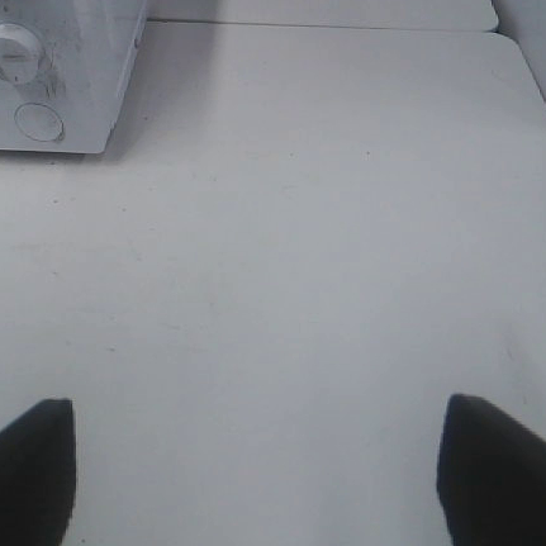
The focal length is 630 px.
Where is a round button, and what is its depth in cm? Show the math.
Pixel: (41, 120)
Edges: (15, 122), (62, 122)
Span in the image = 62 − 15 = 47 px
True span ≈ 3.6 cm
Depth = focal length × true span / span in the image = 630 × 3.6 / 47 = 48.3 cm
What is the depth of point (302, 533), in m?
0.336
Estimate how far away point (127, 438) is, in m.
0.370
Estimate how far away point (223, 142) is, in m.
0.553
